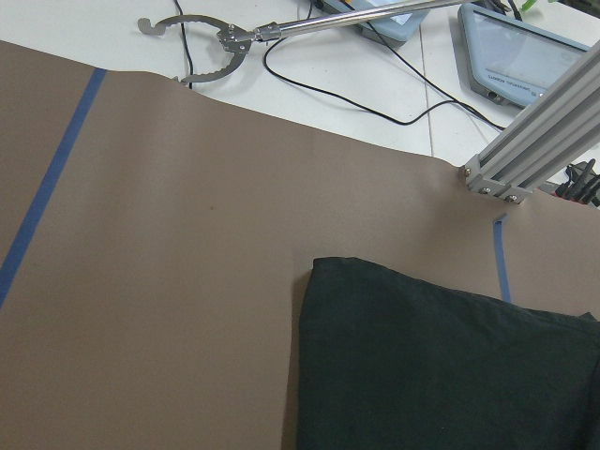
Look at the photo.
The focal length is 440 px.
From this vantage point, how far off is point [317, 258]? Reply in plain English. It's roughly 363 mm from the lens.
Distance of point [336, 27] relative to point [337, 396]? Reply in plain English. roughly 533 mm
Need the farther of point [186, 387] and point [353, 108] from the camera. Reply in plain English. Farther: point [353, 108]
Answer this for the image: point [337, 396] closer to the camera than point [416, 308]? Yes.
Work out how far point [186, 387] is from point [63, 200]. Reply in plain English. It's about 163 mm.
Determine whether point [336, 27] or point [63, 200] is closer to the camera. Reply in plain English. Point [63, 200] is in front.
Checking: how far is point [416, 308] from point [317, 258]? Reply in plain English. approx 91 mm
